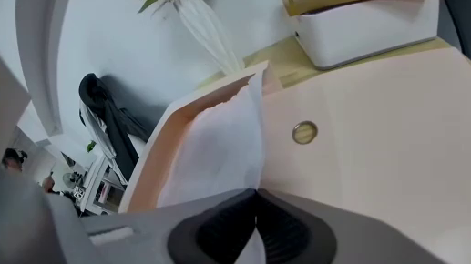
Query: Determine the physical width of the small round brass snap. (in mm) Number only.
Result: 29
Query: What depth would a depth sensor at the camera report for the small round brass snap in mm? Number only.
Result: 152
